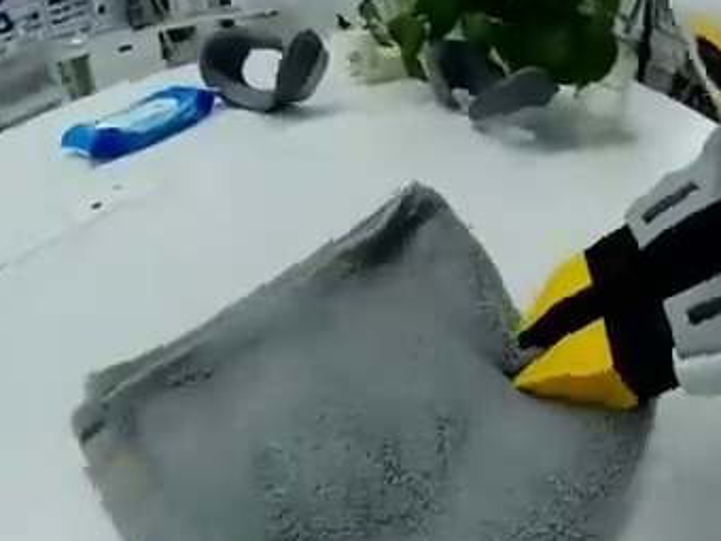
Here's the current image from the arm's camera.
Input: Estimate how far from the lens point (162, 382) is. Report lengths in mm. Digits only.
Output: 148
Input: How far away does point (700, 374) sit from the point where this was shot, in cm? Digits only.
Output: 10.2
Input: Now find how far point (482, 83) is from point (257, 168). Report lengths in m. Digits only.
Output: 0.347
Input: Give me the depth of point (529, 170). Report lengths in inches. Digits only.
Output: 16.1
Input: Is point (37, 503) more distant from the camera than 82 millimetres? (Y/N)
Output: Y.
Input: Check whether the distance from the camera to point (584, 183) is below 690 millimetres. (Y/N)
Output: Y.
